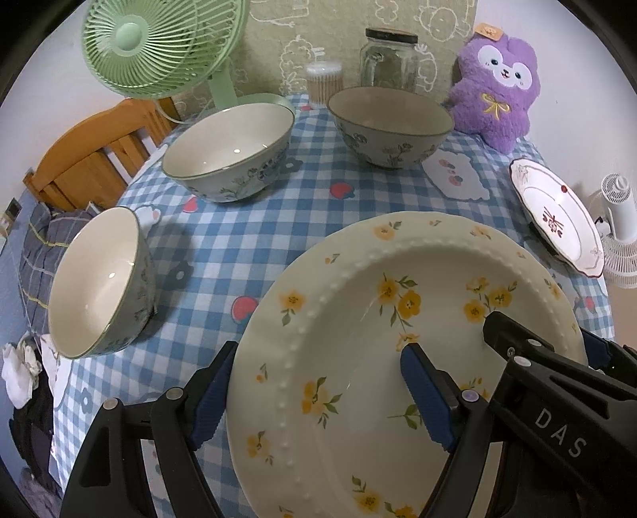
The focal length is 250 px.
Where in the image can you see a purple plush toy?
[498, 88]

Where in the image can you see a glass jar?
[388, 56]

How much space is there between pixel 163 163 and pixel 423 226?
0.215m

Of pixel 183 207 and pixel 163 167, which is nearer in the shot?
pixel 163 167

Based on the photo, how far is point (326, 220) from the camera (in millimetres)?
212

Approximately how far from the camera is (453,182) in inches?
9.06

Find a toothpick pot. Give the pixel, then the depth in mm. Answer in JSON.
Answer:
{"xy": [325, 82], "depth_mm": 269}

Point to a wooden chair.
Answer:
(92, 155)

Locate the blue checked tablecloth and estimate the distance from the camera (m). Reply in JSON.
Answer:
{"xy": [247, 223], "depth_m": 0.217}

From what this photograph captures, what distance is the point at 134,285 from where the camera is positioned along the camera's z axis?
121 mm

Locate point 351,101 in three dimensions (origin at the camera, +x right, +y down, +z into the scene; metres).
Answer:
(0.033, -0.193, 0.215)

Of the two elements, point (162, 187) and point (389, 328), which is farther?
point (162, 187)

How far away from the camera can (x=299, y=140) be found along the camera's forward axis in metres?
0.274

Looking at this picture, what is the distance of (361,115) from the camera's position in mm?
225

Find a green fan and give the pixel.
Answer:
[159, 44]

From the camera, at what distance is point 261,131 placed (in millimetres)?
212

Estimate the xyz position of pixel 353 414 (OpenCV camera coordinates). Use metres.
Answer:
(0.016, 0.069, 0.109)

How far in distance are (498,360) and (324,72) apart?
382mm

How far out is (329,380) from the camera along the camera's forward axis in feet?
0.359

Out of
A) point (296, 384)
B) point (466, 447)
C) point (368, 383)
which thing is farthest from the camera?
point (368, 383)

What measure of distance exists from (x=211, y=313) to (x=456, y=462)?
18.4 centimetres

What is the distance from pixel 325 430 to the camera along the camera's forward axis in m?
0.101

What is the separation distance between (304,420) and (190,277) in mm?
160
